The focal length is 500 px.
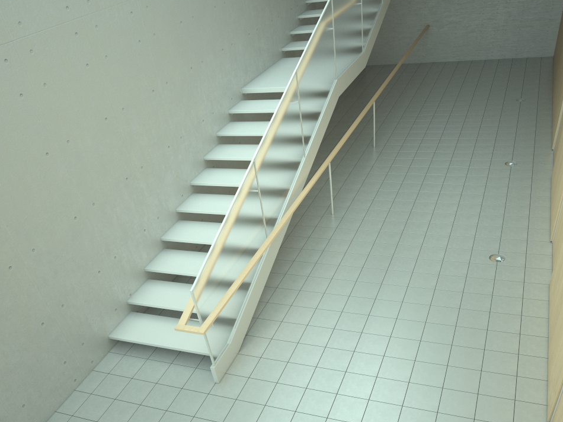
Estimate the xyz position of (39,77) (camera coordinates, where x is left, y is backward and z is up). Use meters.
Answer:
(2.18, -5.09, 1.14)

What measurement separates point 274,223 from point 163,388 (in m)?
2.38

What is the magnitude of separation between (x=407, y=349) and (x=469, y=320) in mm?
835

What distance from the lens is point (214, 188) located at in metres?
8.04

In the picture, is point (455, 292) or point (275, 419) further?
point (455, 292)

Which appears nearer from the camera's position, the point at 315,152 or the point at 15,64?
the point at 15,64

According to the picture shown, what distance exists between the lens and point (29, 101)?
4.97 m

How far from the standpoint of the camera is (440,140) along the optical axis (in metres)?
10.2

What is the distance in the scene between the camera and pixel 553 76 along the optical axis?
12289 millimetres

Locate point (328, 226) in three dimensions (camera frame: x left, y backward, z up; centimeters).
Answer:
(-70, -777, -24)

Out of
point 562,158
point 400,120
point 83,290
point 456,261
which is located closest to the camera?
point 83,290

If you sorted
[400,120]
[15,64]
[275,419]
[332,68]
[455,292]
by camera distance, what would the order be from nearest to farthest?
[275,419] < [15,64] < [455,292] < [332,68] < [400,120]

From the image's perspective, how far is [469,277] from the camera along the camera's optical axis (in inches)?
243

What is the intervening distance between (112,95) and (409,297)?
398cm

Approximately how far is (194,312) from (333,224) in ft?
9.49

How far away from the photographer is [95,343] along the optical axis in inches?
219

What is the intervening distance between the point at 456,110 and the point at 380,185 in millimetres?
3690

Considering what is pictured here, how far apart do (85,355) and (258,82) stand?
5.31 m

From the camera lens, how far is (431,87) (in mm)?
13100

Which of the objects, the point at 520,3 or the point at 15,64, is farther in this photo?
the point at 520,3

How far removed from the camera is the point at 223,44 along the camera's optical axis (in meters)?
8.24

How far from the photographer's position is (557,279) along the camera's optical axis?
5.25m

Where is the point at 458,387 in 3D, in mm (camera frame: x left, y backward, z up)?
(-1706, -4572, -1638)
